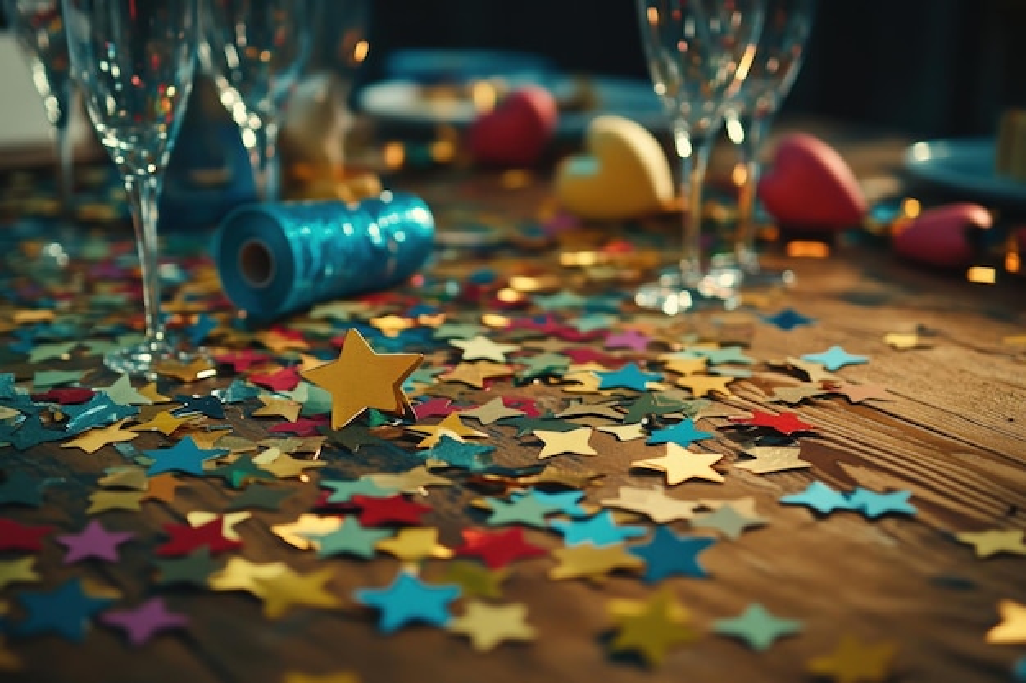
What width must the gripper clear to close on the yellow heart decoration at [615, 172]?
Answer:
0.067 m.
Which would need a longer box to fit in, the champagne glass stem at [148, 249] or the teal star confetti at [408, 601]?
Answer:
The champagne glass stem.
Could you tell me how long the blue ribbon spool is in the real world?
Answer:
0.102 m.
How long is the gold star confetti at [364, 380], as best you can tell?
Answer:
0.047 m.
